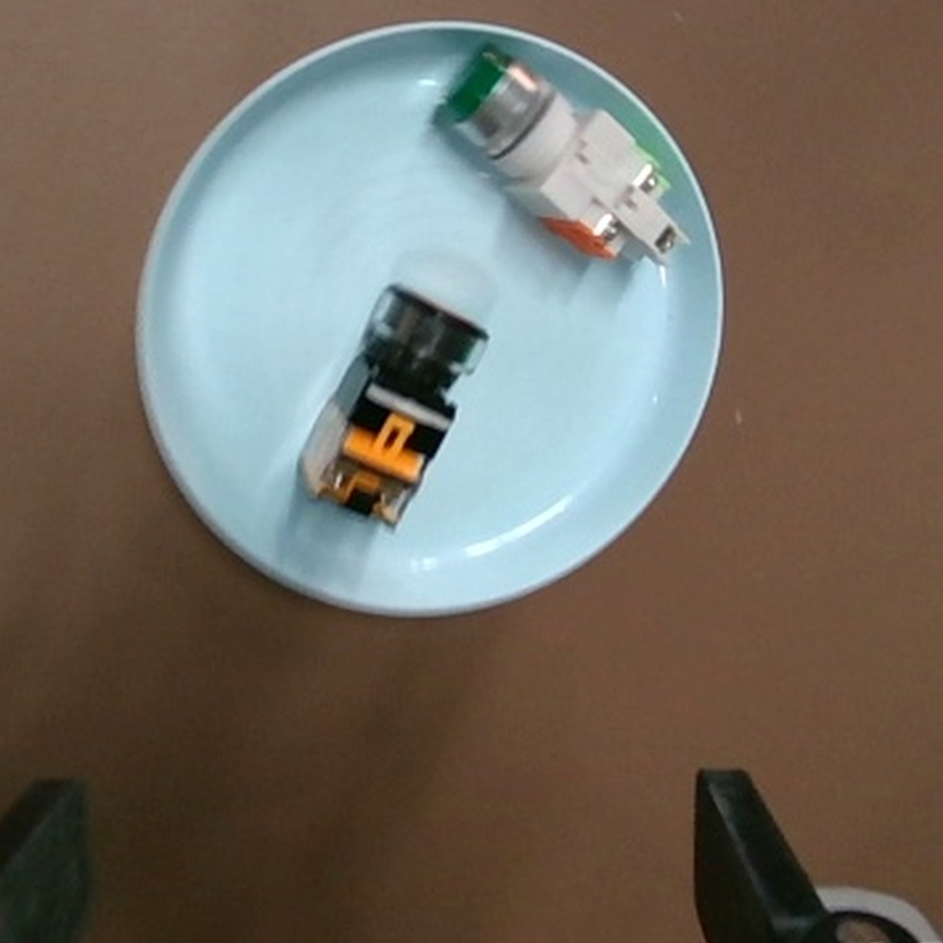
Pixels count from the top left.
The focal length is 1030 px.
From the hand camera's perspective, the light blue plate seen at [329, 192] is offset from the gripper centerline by 114 mm up.
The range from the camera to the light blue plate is 310 mm.
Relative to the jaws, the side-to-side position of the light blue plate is 30 mm to the left.
